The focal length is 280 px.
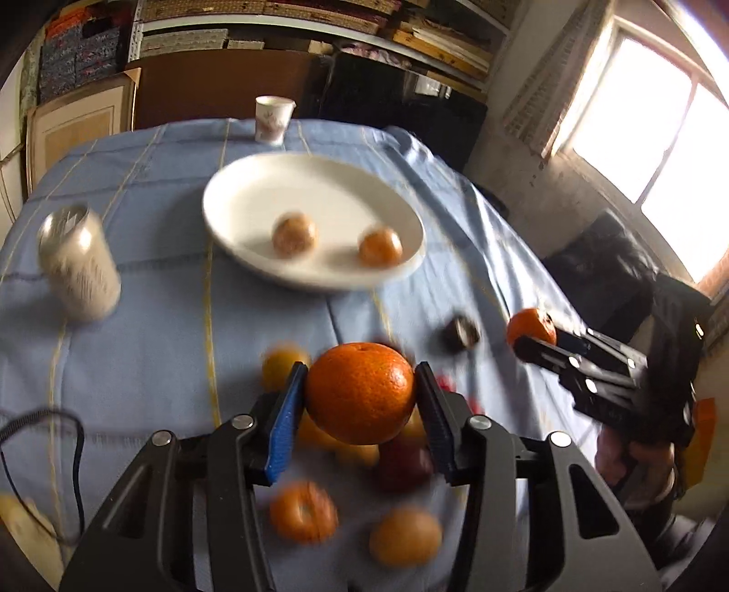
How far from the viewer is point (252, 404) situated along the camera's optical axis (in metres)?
0.178

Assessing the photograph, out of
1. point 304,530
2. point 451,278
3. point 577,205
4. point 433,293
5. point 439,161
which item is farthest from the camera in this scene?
point 577,205

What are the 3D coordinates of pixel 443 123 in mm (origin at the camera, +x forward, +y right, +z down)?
(1270, 453, -967)

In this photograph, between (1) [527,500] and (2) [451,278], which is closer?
(1) [527,500]

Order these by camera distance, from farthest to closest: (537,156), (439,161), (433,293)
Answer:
1. (537,156)
2. (439,161)
3. (433,293)

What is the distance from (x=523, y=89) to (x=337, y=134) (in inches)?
53.81

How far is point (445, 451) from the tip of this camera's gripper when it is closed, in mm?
67

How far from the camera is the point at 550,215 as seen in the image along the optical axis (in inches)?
47.29

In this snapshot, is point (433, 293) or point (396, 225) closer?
point (433, 293)

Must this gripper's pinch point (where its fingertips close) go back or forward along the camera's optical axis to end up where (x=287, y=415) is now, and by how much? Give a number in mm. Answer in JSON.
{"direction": "back", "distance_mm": 49}

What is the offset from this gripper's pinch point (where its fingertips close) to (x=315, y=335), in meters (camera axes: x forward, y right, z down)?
(0.099, -0.037, -0.006)

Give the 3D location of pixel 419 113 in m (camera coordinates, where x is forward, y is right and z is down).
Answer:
(1.187, 0.303, -0.960)

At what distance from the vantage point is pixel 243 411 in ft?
0.565

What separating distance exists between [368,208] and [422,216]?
9.7 cm

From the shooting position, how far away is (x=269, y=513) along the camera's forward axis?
0.120 m

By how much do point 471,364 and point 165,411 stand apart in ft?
0.891

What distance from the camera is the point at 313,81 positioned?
0.970 m

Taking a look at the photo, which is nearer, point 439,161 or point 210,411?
point 210,411

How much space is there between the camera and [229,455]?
5.7cm

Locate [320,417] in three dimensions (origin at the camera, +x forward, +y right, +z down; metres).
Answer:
(0.098, -0.015, 0.044)

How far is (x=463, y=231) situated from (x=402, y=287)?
175 millimetres

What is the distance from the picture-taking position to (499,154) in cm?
136.6

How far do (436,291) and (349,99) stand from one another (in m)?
1.158

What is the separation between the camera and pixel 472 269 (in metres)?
0.360

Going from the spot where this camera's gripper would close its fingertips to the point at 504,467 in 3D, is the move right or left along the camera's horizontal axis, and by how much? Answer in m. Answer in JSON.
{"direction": "right", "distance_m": 0.035}

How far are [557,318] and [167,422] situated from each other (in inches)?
18.96

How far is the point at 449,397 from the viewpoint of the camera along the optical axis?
0.089 m
